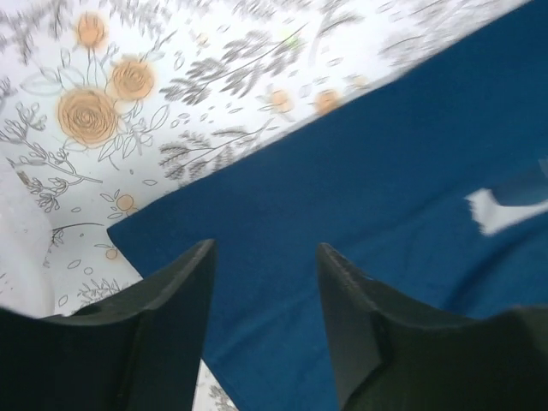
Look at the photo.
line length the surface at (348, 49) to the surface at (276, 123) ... 7.7 cm
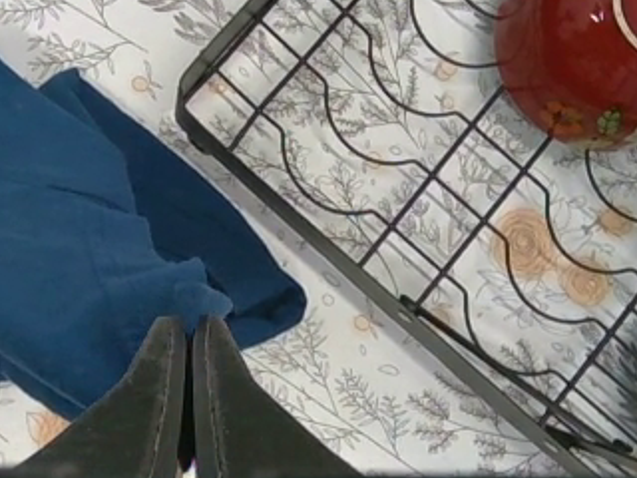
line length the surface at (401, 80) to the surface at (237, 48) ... 9.3 cm
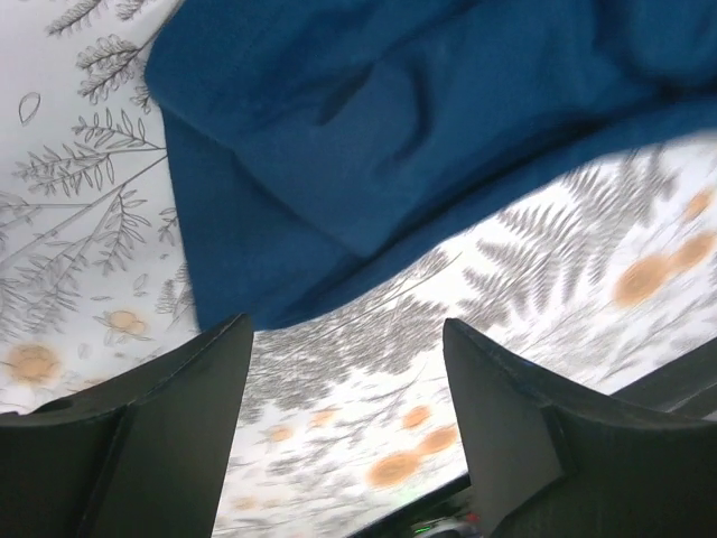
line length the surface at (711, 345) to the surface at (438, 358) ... 26.8 cm
